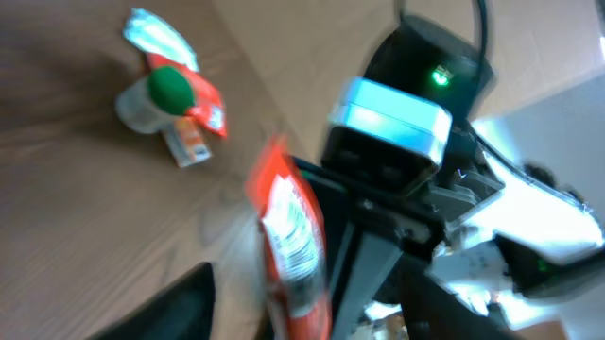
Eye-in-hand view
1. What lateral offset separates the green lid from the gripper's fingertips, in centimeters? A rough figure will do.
left 18
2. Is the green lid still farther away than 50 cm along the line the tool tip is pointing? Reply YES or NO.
NO
